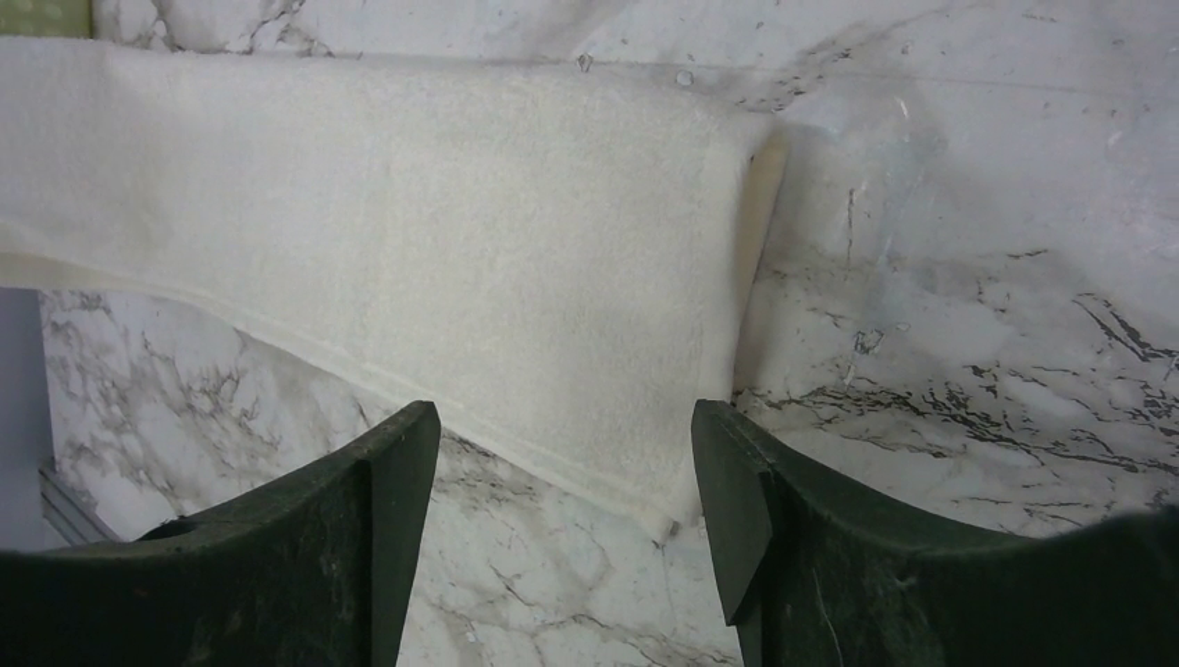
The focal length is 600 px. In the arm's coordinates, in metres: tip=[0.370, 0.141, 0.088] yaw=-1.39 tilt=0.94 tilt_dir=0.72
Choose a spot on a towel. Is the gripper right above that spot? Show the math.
Towel: at (473, 228)
Going straight down, the gripper lands at: (693, 371)
Error right in the picture ≈ -0.102 m
Error up in the picture ≈ 0.052 m
Picture right, in the arm's axes = (cos(yaw), sin(yaw)) = (cos(-1.39), sin(-1.39)) = (0.180, -0.984)
Picture up, in the arm's axes = (-sin(yaw), cos(yaw)) = (0.984, 0.180)
Move = error right · picture right + error up · picture up = -0.102 · (0.180, -0.984) + 0.052 · (0.984, 0.180) = (0.033, 0.110) m
Goal = tip + move = (0.370, 0.141) + (0.033, 0.110) = (0.403, 0.251) m
Distance to move = √(0.033² + 0.110²) = 0.115 m
Lined up (within 0.02 m)? 0.115 ≥ 0.02, so no
